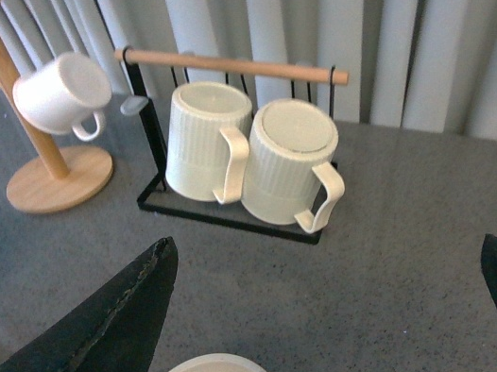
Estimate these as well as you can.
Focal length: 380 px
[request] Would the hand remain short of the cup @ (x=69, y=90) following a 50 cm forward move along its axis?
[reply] No
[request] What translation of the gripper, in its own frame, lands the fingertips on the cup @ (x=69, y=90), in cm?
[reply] 23.6 left / 6.2 down / 29.7 forward
